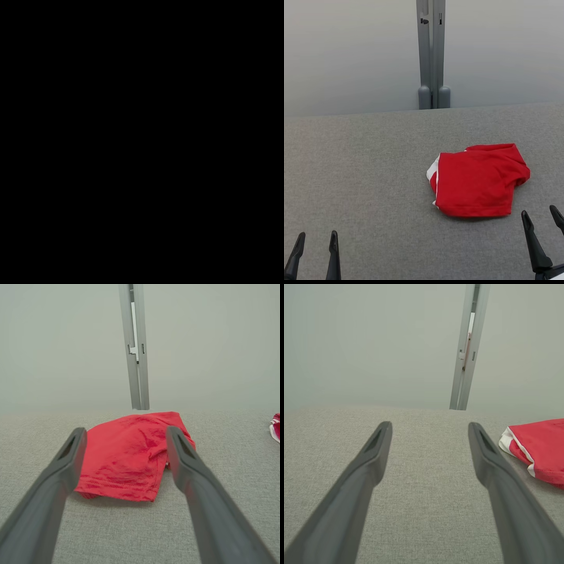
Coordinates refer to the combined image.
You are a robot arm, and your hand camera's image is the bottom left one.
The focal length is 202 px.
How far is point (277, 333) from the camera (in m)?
0.62
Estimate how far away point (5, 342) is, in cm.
87.9
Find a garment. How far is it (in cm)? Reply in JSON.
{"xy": [127, 456], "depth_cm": 26.3}
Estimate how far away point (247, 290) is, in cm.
58.9
